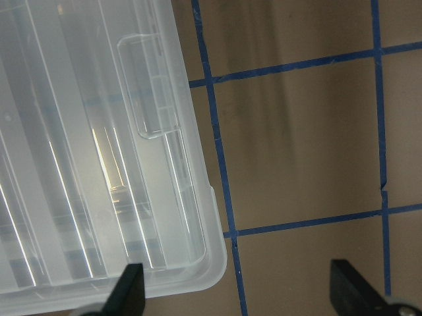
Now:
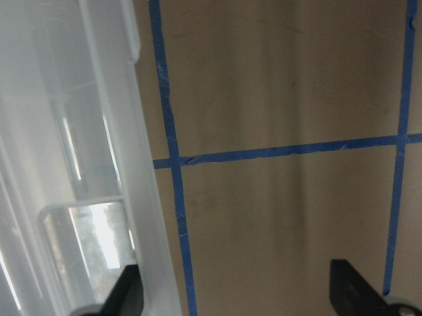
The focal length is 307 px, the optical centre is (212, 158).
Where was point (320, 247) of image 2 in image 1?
[324, 145]
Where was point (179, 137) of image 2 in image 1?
[210, 61]
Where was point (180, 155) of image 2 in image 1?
[212, 75]
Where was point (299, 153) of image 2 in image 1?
[300, 68]
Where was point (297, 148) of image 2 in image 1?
[297, 64]
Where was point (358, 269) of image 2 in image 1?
[357, 163]
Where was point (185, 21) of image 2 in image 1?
out of view
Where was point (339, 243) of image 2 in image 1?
[339, 140]
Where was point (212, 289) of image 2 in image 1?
[242, 185]
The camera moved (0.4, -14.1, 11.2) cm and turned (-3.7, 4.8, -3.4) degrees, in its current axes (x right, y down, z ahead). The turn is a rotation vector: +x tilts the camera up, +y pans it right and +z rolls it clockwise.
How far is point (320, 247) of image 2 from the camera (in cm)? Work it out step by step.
Same point in image 1: (324, 145)
Lens distortion: small
Corrected for the turn = (324, 145) rotated by (3.7, -4.8, 3.4) degrees = (297, 131)
Disparity in y = 131 − 247 = -116 px
Pixels from centre = 131 − 158 = -27 px
Depth = (focal length × move down − pixels from centre × move ahead) / disparity = (307 × (-14.1) − (-27) × 11.2) / (-116) = (-4328.7 − (-302.4)) / (-116) = -4026.3 / (-116) = 34.7 cm
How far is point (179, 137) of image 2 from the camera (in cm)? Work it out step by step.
Same point in image 1: (210, 61)
Lens distortion: small
Corrected for the turn = (210, 61) rotated by (3.7, -4.8, 3.4) degrees = (190, 38)
Disparity in y = 38 − 137 = -99 px
Pixels from centre = 38 − 158 = -120 px
Depth = (focal length × move down − pixels from centre × move ahead) / disparity = (307 × (-14.1) − (-120) × 11.2) / (-99) = (-4328.7 − (-1344)) / (-99) = -2984.7 / (-99) = 30.1 cm
